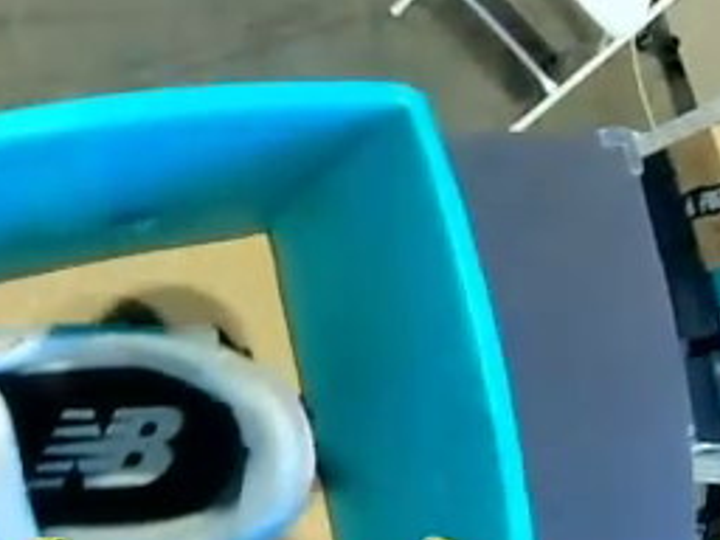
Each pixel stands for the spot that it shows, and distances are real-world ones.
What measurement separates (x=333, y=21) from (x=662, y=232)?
2.955ft

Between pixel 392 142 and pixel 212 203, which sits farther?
pixel 212 203

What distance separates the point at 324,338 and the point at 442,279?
89 millimetres

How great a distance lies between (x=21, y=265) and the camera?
0.691 feet

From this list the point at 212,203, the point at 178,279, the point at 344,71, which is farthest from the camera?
the point at 344,71

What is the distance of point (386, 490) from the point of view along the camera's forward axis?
0.701 feet

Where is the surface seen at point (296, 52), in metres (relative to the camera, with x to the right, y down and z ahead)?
(-0.126, -0.489, 1.262)

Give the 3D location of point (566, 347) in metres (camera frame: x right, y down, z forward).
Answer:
(0.136, 0.047, 0.370)

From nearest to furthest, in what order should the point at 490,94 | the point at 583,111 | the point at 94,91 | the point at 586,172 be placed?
the point at 586,172 → the point at 94,91 → the point at 490,94 → the point at 583,111

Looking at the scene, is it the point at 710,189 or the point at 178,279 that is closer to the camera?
the point at 178,279

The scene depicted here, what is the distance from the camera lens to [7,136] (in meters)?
0.115

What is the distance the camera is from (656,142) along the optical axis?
1.236m

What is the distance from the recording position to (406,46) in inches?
55.42

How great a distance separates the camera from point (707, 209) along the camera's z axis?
111.1 cm

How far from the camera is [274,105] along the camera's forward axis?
14.7cm

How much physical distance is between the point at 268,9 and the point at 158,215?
47.45 inches

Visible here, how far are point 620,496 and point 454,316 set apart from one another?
0.298 meters

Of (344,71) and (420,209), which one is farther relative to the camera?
(344,71)

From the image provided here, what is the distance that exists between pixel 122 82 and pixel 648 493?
1102 mm

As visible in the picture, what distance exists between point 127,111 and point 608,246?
1.204ft

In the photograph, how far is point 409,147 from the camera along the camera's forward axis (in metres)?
0.169

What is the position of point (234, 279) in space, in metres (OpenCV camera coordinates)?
(-0.058, 0.004, 0.271)

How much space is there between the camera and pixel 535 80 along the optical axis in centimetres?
159.4
